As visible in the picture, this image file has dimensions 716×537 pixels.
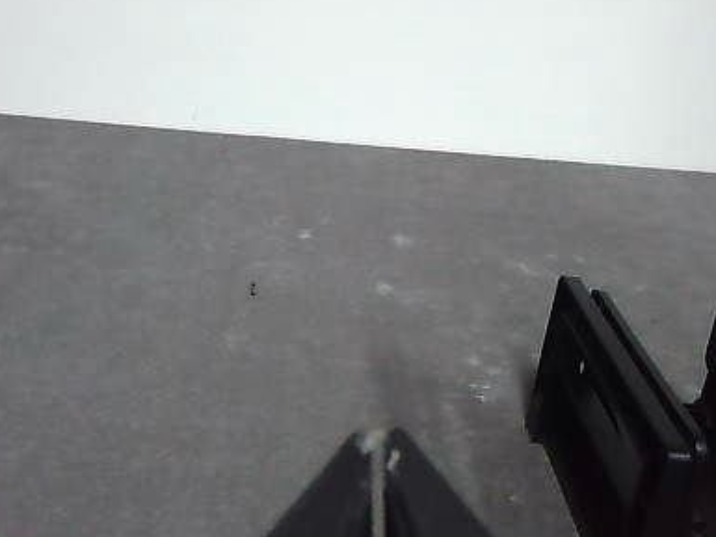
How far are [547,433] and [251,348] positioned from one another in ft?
0.494

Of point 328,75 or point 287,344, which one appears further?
point 328,75

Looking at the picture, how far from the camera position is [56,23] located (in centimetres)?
68.1

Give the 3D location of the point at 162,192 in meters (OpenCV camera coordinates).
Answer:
(-0.137, -0.054, 0.597)

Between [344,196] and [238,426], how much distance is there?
285 millimetres

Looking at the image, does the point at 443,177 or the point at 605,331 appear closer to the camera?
the point at 605,331

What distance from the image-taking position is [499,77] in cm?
70.3

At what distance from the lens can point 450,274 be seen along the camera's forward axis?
52.1cm

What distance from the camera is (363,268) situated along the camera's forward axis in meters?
0.518

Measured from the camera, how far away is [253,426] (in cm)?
36.8

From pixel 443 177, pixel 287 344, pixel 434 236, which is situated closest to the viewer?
pixel 287 344

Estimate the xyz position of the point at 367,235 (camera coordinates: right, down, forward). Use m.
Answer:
(0.006, -0.022, 0.562)

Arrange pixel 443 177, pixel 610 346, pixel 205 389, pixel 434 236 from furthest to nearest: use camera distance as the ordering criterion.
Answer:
pixel 443 177 > pixel 434 236 > pixel 205 389 > pixel 610 346

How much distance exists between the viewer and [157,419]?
14.45 inches

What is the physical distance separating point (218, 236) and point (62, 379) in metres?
0.173

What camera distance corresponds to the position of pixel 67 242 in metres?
0.513

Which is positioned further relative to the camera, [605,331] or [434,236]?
[434,236]

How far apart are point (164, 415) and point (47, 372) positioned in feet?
0.209

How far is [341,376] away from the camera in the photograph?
41.0 cm

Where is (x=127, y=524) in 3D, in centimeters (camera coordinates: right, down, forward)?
(-8.3, 9.3, 31.1)

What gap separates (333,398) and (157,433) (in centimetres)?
8.1

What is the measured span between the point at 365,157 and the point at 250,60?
0.123m

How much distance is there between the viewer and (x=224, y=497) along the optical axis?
0.328 meters
